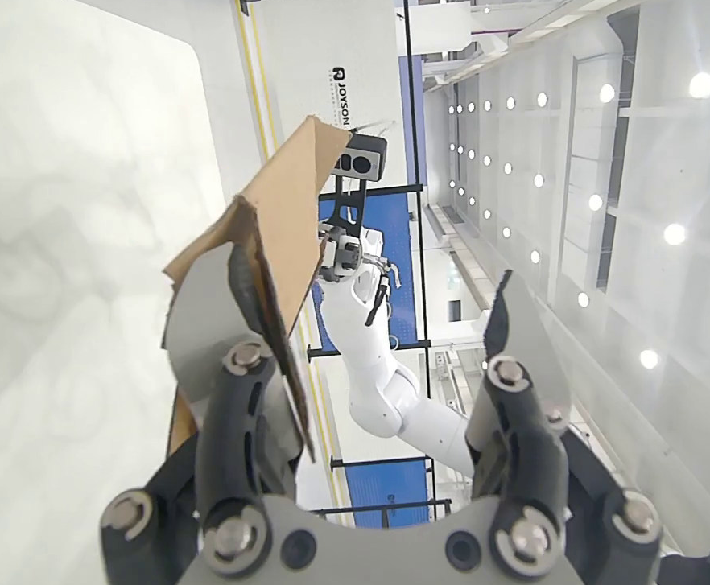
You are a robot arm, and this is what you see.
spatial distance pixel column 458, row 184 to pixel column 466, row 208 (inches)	19.7
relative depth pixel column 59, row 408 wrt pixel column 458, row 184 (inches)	-287.2
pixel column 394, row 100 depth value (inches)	110.8
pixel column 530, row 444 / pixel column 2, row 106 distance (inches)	15.9
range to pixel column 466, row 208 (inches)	302.5
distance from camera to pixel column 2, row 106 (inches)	11.2
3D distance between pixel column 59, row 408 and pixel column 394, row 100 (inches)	116.9
